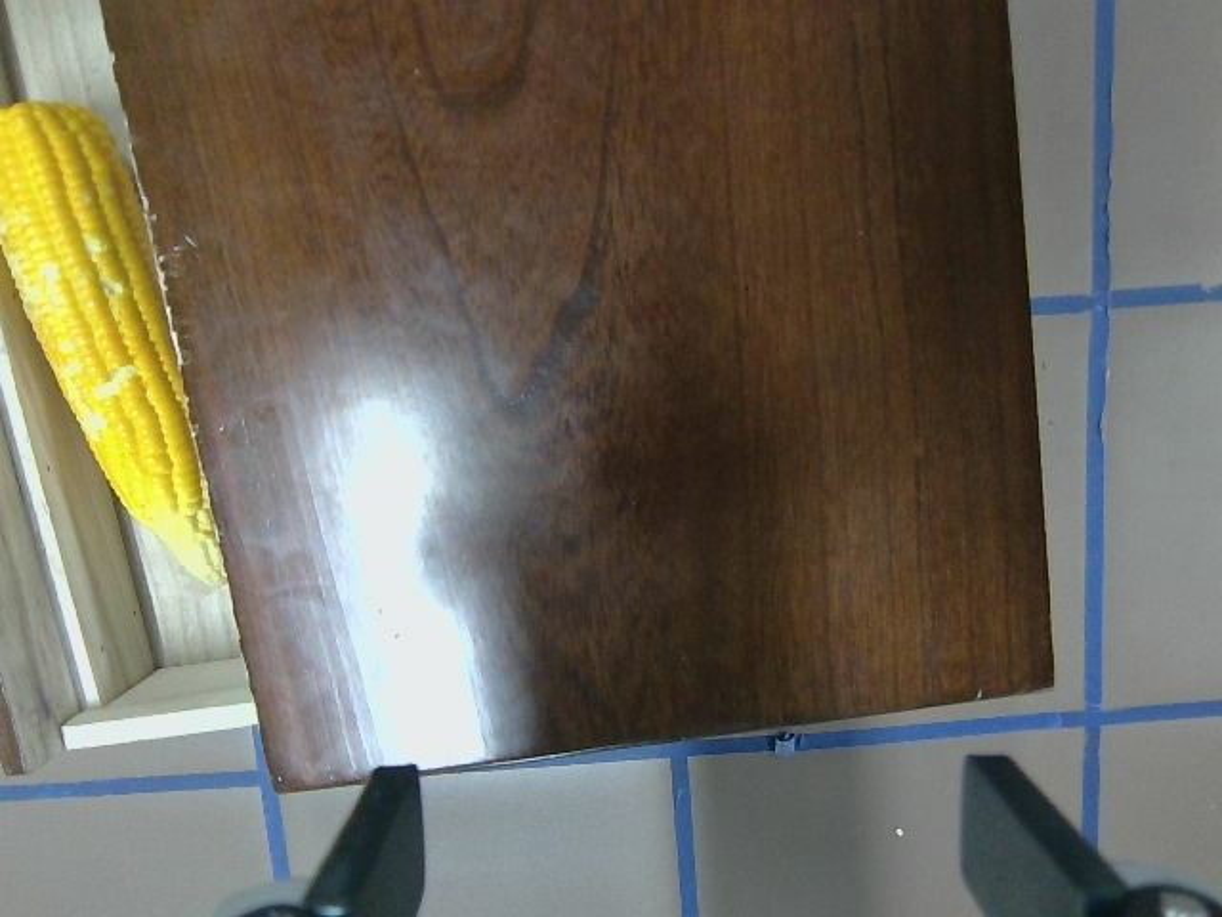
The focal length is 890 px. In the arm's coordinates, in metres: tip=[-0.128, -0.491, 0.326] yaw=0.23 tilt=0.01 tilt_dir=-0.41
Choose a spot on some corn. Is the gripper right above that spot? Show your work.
Corn: pixel (73, 237)
Going straight down, the gripper lands at: (656, 600)
Error right in the image ≈ -0.196 m
Error up in the image ≈ 0.121 m
Image right, in the arm's axes = (cos(yaw), sin(yaw)) = (cos(0.23), sin(0.23)) = (0.974, 0.228)
Image up, in the arm's axes = (-sin(yaw), cos(yaw)) = (-0.228, 0.974)
Move = error right × image right + error up × image up = -0.196 × (0.974, 0.228) + 0.121 × (-0.228, 0.974) = (-0.218, 0.073) m
Goal = tip + move = (-0.128, -0.491) + (-0.218, 0.073) = (-0.346, -0.418) m
Distance to move = √((-0.218)² + 0.073²) = 0.230 m
Lined up (within 0.02 m)? 0.230 ≥ 0.02, so no
